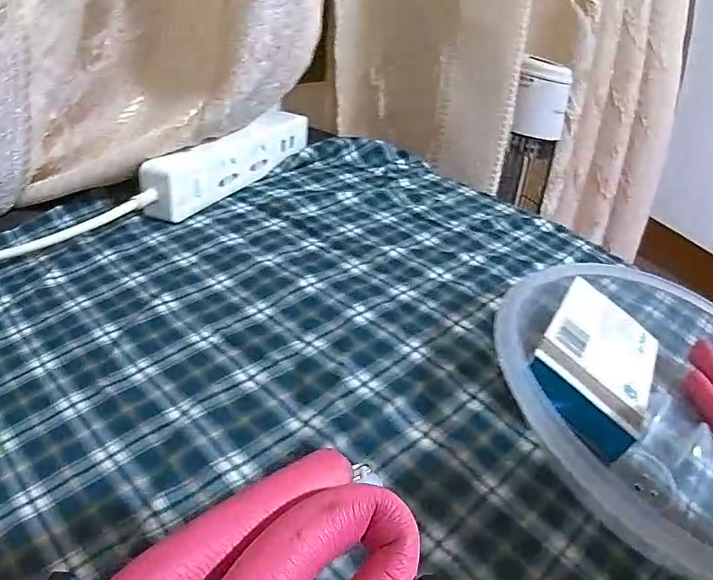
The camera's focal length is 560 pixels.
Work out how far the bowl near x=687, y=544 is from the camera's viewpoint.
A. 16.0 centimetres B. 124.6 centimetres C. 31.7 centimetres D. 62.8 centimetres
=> A.
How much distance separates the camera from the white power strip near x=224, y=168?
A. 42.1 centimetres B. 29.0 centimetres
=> A.
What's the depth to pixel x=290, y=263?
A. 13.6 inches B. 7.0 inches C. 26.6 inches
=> A.
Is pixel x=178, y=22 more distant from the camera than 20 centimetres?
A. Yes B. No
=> A.
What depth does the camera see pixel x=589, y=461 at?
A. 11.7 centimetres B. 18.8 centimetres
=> B.
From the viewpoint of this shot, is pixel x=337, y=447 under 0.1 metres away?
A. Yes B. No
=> B.
